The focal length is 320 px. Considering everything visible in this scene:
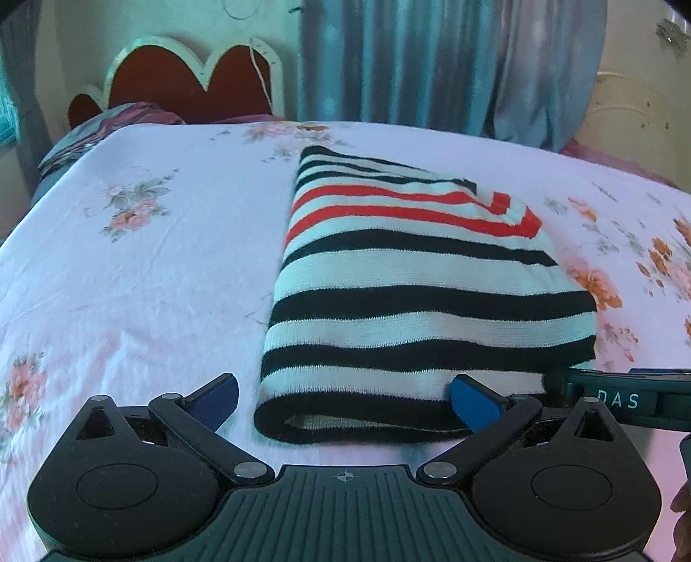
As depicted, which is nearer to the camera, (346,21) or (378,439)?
(378,439)

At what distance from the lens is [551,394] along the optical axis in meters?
0.155

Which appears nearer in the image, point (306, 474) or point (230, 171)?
point (306, 474)

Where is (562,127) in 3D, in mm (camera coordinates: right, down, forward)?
(1106, -867, 1193)

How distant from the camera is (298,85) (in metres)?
1.269

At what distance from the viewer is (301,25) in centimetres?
103.3

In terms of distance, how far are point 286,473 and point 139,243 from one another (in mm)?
294

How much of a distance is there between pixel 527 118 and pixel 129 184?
64.50 inches

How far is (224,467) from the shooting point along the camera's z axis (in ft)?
0.206

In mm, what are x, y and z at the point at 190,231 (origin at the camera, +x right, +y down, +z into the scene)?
(-147, -64, 281)

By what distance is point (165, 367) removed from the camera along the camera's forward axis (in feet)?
0.599

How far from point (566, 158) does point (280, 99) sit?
1.318 m

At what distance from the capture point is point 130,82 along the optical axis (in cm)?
114.6

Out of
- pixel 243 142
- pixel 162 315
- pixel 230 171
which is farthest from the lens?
pixel 243 142

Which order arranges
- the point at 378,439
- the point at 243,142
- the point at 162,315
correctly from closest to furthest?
the point at 378,439 < the point at 162,315 < the point at 243,142

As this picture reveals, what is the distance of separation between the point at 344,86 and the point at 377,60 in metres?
0.204

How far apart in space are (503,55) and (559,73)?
1.048 feet

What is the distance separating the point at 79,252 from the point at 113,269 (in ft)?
0.238

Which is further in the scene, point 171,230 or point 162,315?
point 171,230

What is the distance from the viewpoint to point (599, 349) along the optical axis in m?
0.199

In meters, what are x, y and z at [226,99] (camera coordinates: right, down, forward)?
(-0.587, -0.984, 1.304)

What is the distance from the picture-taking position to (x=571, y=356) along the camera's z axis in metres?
0.169

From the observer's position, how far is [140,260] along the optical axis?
0.250 meters
